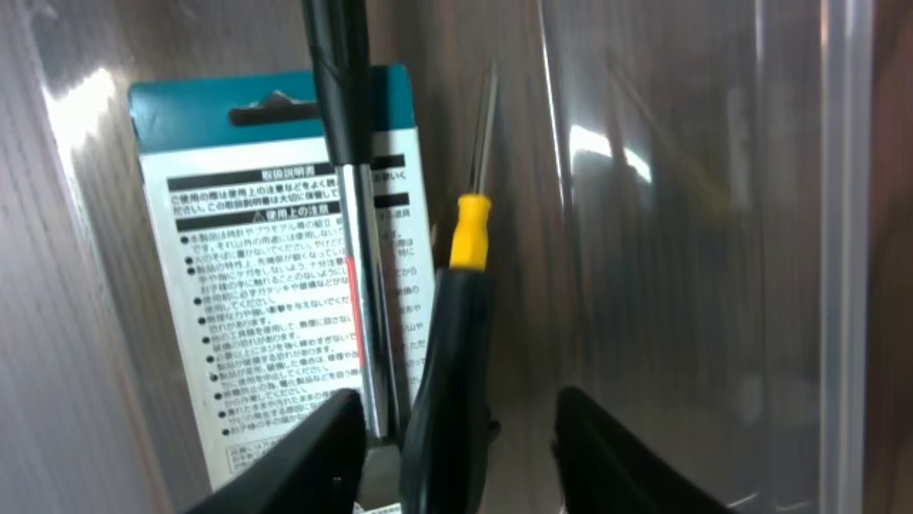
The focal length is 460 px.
- Before approaching the black tool handle at (344, 112), how far must I move horizontally and vertically to be lined up?
- Left: 0.028 meters, up: 0.055 meters
- How far does the hand need to go straight ahead to be even with the black tool handle at (344, 112)?
- 0.052 meters
